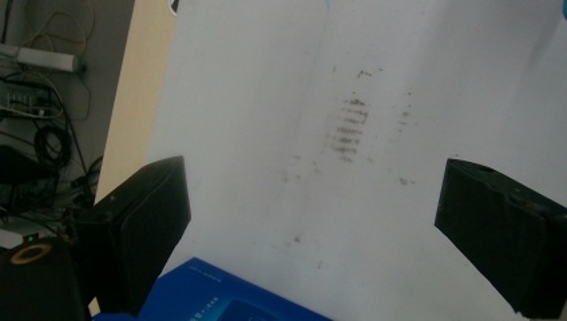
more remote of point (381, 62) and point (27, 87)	point (27, 87)
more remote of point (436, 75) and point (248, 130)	point (248, 130)
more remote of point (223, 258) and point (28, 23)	point (28, 23)
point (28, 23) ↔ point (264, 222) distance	65.1 in
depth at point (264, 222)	14.7 in
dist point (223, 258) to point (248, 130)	6.9 in
